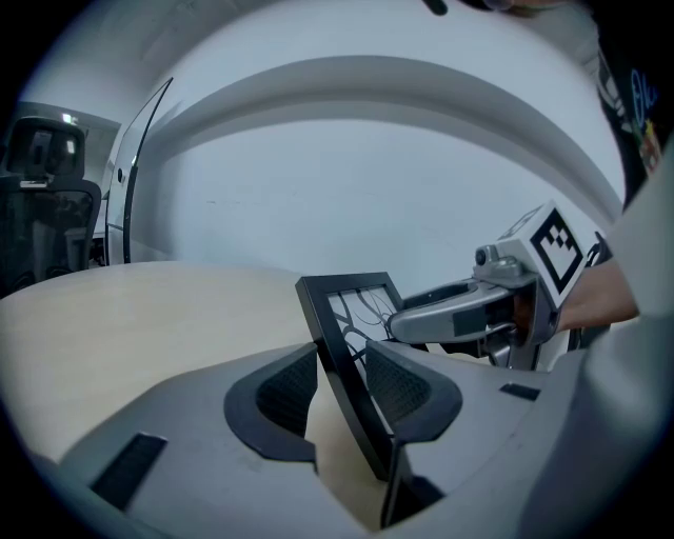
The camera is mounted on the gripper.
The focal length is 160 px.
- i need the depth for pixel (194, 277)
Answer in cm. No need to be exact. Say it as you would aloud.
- thirty-three centimetres
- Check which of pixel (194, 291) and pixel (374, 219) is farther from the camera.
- pixel (374, 219)
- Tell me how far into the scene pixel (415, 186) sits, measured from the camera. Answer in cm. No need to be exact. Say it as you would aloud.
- forty-two centimetres
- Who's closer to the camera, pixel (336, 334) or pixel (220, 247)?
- pixel (336, 334)
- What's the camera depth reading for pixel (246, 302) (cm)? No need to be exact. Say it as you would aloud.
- twenty-eight centimetres
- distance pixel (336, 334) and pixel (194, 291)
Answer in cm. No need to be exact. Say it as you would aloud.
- thirty-four centimetres
